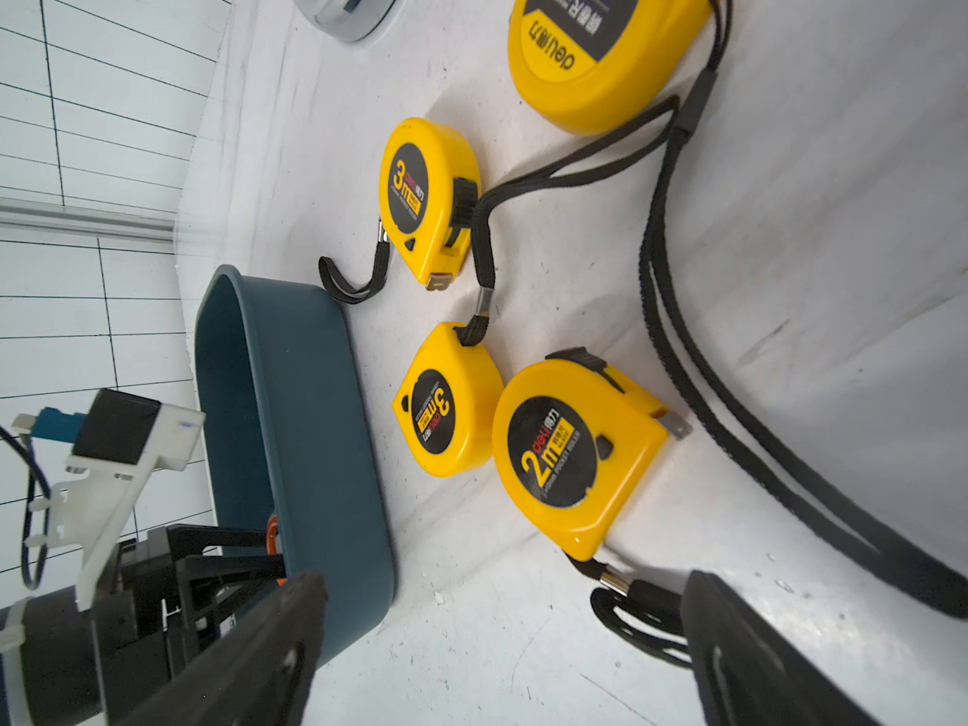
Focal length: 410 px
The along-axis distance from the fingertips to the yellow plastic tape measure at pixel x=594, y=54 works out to 7.4 centimeters.
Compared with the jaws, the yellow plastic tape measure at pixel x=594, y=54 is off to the right.
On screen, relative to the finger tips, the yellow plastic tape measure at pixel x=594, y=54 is higher.
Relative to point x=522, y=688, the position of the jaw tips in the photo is higher.
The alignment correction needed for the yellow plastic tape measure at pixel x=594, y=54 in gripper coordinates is 2.4 centimeters to the right and 10.9 centimeters up.
